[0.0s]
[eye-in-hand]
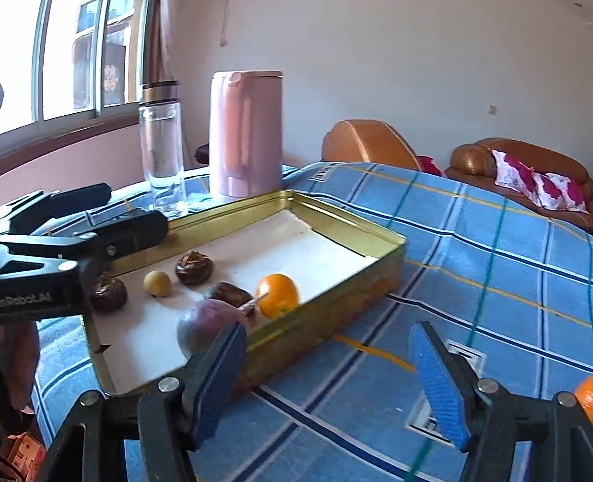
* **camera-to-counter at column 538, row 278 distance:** 0.276 metres
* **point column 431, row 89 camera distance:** 2.171 metres
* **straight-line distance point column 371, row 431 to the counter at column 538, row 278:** 0.296 metres
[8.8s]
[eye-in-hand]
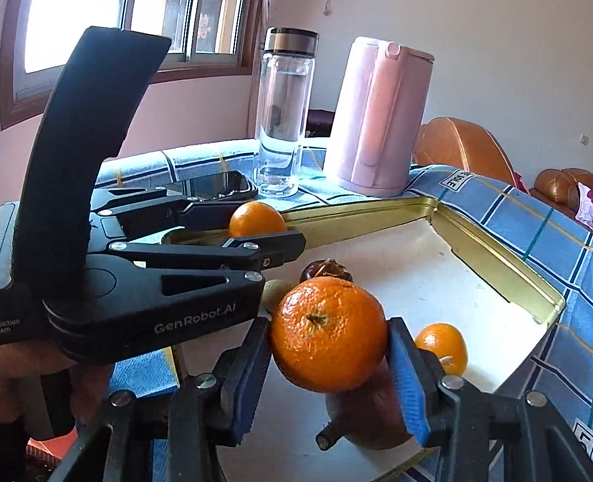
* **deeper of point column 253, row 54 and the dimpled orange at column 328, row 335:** Point column 253, row 54
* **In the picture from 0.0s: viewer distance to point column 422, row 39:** 1.959 metres
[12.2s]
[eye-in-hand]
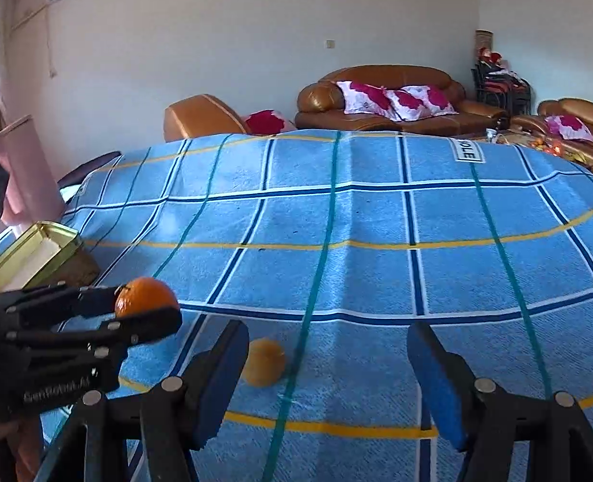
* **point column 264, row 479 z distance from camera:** 0.109 metres
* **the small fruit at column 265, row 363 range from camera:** 0.153 metres
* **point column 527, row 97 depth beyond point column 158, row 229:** 2.211 metres
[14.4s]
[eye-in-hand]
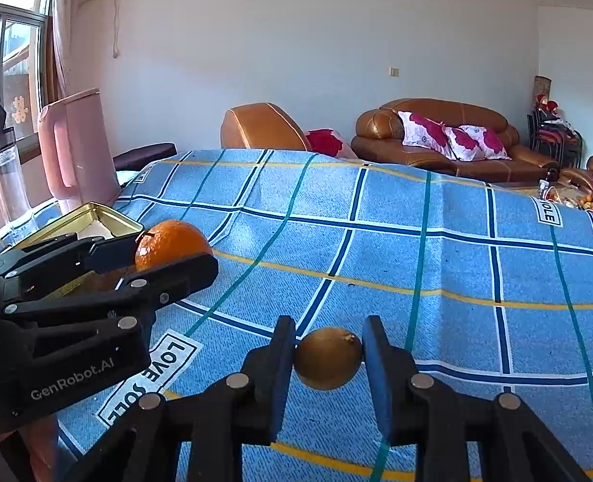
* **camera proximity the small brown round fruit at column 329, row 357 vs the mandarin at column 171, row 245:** The small brown round fruit
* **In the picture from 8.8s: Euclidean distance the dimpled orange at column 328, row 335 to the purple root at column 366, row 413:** 0.047 metres
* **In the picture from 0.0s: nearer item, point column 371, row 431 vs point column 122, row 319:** Point column 371, row 431
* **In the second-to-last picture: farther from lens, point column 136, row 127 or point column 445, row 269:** Point column 136, row 127
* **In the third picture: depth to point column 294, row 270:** 0.237 metres
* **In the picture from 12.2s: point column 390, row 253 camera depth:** 0.235 metres
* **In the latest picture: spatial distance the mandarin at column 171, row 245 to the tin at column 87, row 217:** 0.331 metres
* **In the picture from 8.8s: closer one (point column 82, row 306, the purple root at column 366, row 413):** Point column 82, row 306
